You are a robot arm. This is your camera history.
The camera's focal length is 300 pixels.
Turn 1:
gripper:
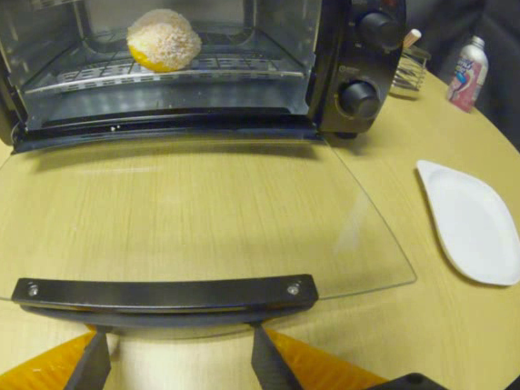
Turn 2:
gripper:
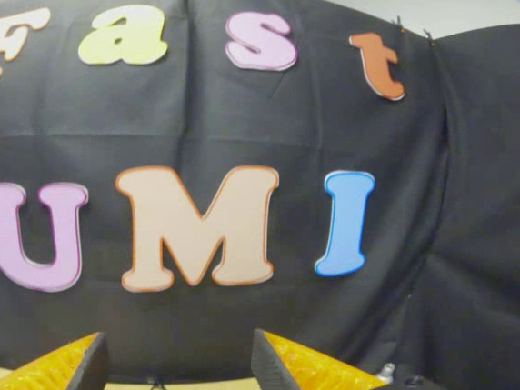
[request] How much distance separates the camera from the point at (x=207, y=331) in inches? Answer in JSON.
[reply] {"result_in": 25.2}
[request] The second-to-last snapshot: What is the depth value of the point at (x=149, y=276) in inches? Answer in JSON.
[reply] {"result_in": 6.1}
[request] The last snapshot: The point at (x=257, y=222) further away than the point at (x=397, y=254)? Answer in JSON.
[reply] {"result": false}
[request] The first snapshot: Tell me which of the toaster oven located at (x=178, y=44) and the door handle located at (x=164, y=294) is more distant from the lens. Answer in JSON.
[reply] {"result": "toaster oven"}
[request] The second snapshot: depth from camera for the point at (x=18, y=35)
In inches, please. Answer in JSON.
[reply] {"result_in": 19.6}
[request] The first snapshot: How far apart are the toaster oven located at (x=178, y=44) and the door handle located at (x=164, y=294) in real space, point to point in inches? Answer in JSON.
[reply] {"result_in": 7.1}
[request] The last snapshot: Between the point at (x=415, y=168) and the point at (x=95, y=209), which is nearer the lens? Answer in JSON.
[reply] {"result": "point at (x=95, y=209)"}
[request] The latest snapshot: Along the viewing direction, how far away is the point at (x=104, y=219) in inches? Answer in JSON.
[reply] {"result_in": 22.3}
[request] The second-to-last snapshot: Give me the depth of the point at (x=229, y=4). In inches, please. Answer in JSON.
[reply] {"result_in": 12.8}
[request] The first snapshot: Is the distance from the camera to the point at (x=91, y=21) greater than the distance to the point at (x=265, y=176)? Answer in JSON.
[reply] {"result": true}
